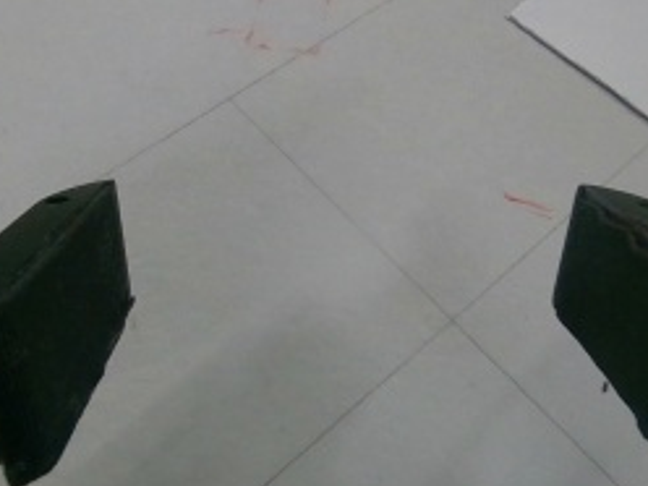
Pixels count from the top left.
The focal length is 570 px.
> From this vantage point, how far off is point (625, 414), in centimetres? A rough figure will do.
13cm
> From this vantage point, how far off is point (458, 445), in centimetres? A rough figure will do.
13cm
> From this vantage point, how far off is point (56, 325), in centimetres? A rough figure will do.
8cm
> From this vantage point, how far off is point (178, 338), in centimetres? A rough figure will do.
14cm
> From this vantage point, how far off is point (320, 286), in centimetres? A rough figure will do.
14cm
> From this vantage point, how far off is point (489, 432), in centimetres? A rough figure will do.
13cm
